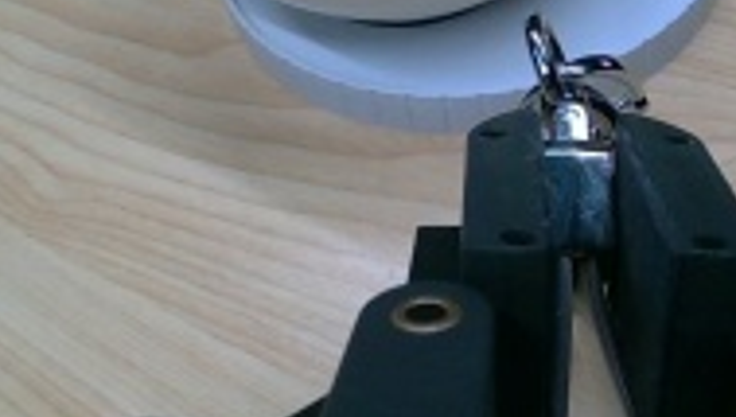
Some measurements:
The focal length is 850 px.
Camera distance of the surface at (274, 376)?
20.8 cm.
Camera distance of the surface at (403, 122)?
24.1 cm.
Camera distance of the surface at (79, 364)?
22.1 cm.
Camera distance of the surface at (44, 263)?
24.1 cm.
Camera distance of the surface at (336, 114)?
25.1 cm.
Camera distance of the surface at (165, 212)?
24.3 cm.
